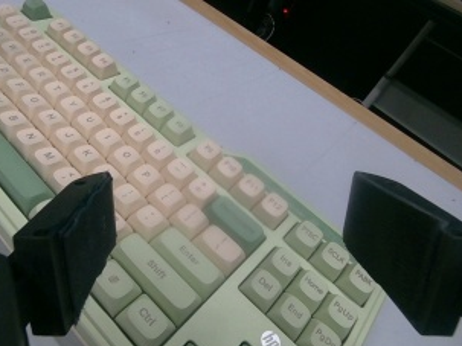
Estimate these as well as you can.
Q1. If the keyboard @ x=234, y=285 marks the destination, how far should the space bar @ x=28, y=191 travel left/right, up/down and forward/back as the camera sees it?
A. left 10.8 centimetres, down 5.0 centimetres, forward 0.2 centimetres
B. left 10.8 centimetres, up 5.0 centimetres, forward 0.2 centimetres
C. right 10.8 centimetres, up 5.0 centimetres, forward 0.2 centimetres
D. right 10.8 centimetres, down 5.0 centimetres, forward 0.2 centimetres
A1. D. right 10.8 centimetres, down 5.0 centimetres, forward 0.2 centimetres

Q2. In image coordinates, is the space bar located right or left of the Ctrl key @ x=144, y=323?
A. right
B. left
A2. B. left

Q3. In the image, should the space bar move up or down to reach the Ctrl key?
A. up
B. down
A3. B. down

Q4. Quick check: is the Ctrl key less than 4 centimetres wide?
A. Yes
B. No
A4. A. Yes

